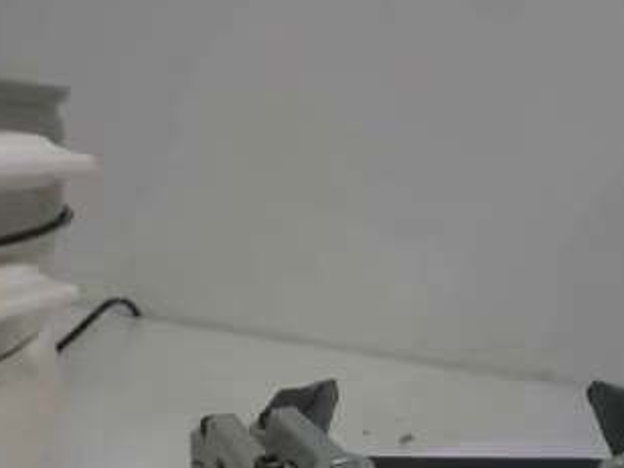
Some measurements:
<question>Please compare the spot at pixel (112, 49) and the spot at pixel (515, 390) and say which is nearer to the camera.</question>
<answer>spot at pixel (515, 390)</answer>
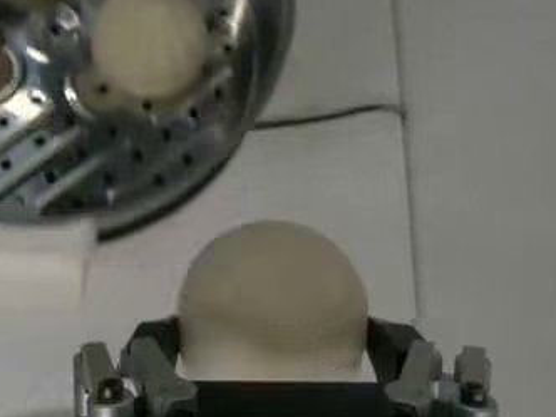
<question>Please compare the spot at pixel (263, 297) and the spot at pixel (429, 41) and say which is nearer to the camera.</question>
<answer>spot at pixel (263, 297)</answer>
